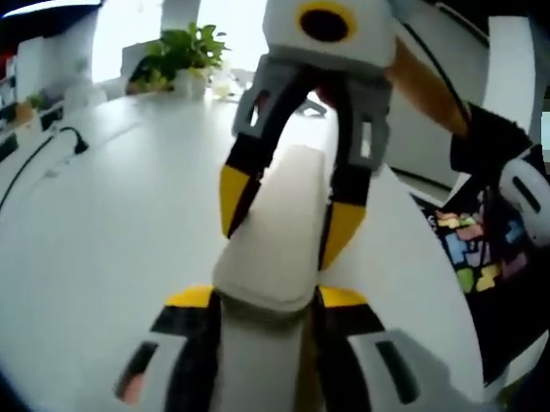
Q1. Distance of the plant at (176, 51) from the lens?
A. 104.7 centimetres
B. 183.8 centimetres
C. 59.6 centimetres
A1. C

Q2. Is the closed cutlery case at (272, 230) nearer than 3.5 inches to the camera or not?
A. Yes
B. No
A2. B

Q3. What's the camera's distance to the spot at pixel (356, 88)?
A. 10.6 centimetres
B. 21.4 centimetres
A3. A

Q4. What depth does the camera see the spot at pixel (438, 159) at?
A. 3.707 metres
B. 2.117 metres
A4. B

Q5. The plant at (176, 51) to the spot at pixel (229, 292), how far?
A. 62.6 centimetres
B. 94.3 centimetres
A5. B

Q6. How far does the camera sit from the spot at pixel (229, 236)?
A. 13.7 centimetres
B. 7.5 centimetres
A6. A

